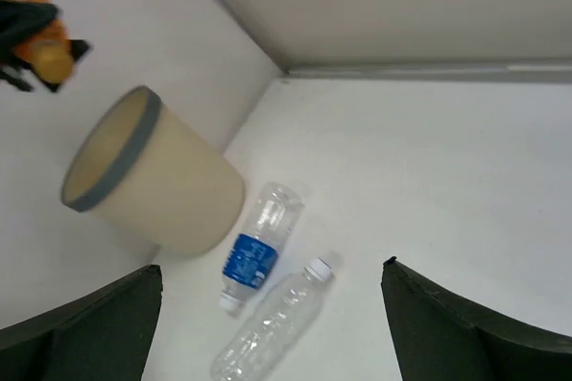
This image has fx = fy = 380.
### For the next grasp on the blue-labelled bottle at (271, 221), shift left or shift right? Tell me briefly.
My answer: left.

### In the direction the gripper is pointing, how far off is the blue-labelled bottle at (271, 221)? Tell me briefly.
Roughly 0.303 metres ahead of the tips.

